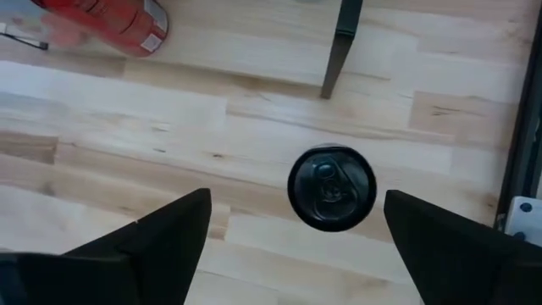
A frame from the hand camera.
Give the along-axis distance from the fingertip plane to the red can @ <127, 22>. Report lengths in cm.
about 17.4 centimeters
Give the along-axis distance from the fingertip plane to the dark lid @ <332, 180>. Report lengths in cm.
about 5.5 centimeters
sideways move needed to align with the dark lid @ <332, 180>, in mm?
right 25 millimeters
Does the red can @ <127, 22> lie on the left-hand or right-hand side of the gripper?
left
